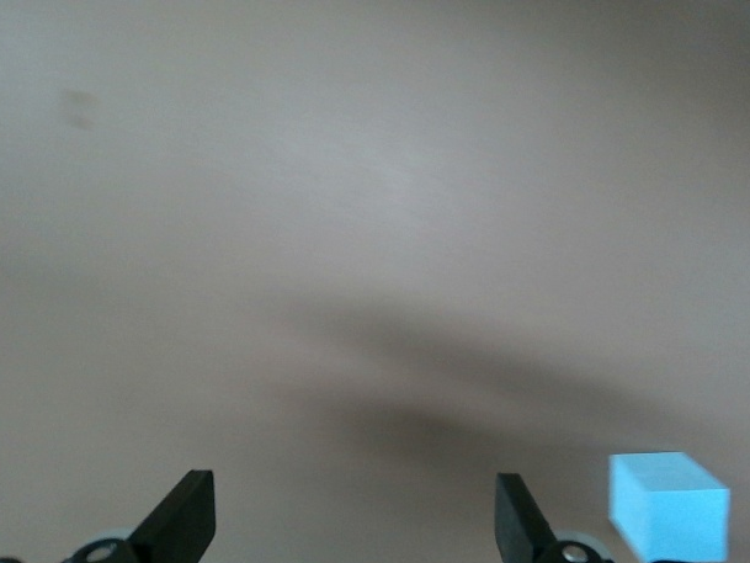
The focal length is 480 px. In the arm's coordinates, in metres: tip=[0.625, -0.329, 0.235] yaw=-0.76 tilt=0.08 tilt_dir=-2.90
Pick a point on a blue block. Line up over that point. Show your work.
Blue block: at (669, 505)
Going straight down, the gripper lands at: (387, 328)
Gap right in the picture ≈ 0.203 m
Gap up in the picture ≈ -0.116 m
Picture right, in the arm's axes = (cos(yaw), sin(yaw)) = (cos(-0.76), sin(-0.76)) = (0.725, -0.689)
Picture up, in the arm's axes = (-sin(yaw), cos(yaw)) = (0.689, 0.725)
Move = gap right × picture right + gap up × picture up = 0.203 × (0.725, -0.689) + (-0.116) × (0.689, 0.725) = (0.067, -0.224) m
Goal = tip + move = (0.625, -0.329) + (0.067, -0.224) = (0.692, -0.553) m
Length of the move = √(0.067² + (-0.224)²) = 0.234 m
Lined up to begin with (within 0.02 m)? 0.234 ≥ 0.02, so no
